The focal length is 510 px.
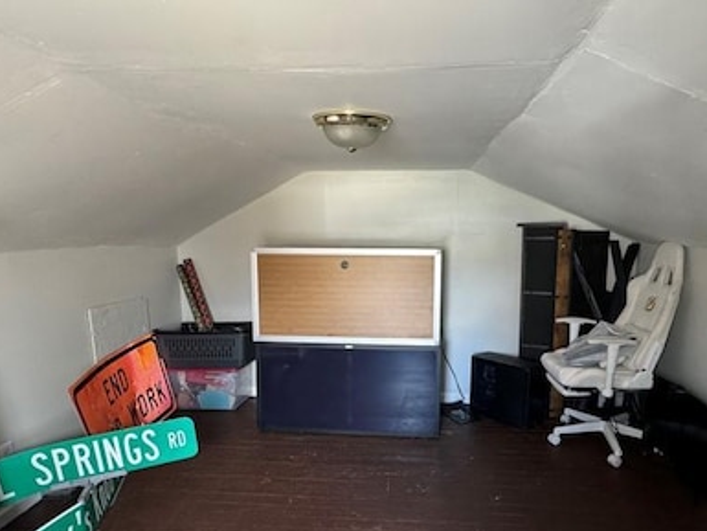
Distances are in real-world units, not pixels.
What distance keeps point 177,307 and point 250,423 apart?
1121 mm

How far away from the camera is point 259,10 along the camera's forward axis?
1118 mm

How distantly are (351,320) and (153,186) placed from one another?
1.36 m

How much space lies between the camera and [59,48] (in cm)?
129

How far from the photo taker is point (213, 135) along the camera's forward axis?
2233 mm

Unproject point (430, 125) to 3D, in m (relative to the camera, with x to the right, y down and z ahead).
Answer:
(0.34, -0.58, 2.17)

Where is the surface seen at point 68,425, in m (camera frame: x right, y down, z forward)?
(-1.53, 0.89, 2.86)

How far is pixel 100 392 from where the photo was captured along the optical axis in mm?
2099

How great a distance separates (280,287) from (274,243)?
2.25 feet

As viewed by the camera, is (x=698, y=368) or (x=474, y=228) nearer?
(x=698, y=368)

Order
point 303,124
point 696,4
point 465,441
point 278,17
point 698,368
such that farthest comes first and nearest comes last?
point 465,441 → point 698,368 → point 303,124 → point 278,17 → point 696,4

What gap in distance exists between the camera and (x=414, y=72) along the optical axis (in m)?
1.48

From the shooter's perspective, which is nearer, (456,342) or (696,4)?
(696,4)

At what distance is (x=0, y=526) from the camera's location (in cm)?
237

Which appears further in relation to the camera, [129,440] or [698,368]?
[698,368]

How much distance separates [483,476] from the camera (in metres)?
2.67

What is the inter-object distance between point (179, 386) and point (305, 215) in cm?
156

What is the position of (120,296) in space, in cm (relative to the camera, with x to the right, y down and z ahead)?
(-143, 21, 332)

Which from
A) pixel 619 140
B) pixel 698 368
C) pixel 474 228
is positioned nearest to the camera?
pixel 619 140

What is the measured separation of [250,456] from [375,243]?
5.66 feet

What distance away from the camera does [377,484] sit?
264 centimetres

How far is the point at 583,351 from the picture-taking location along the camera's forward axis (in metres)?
2.95

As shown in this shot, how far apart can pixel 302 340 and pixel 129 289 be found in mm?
1154
